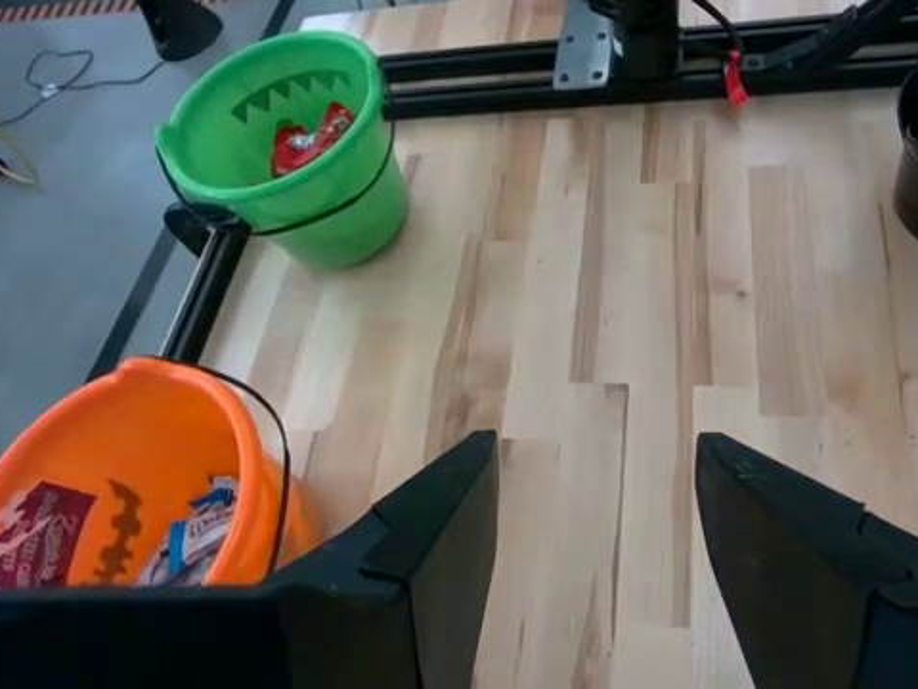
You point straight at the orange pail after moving 28.5 cm left and 14.6 cm down.
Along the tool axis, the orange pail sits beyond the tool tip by 23.5 cm.
